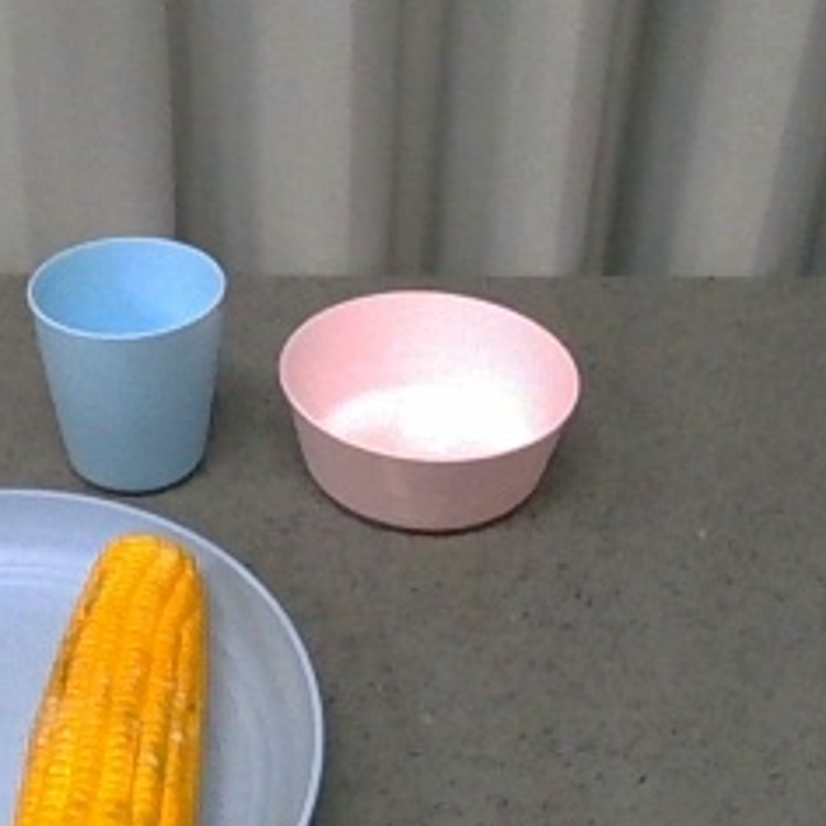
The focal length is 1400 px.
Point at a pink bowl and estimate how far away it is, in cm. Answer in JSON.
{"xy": [435, 397], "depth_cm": 60.8}
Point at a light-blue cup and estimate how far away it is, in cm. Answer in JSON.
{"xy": [124, 411], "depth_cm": 53.8}
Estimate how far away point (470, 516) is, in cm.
53.5
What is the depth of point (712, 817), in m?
0.42
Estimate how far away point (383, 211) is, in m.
0.72
